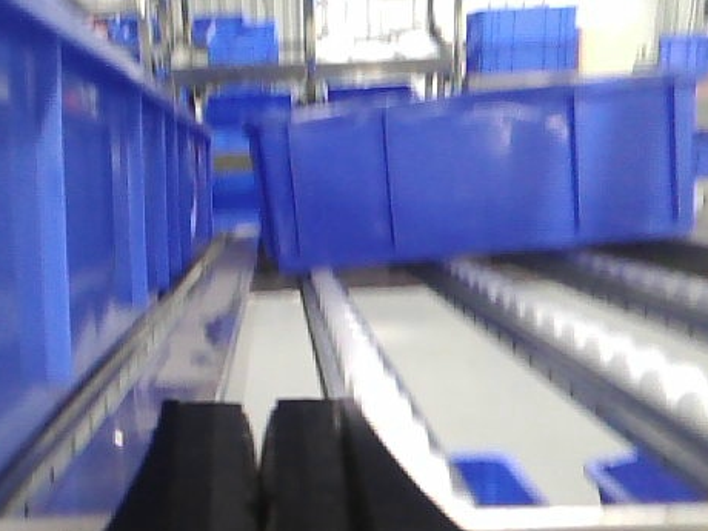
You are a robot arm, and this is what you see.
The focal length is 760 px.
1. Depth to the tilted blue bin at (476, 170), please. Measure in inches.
30.9
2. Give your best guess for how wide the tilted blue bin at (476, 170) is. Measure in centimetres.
16.3
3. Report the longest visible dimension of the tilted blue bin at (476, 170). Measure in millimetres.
433
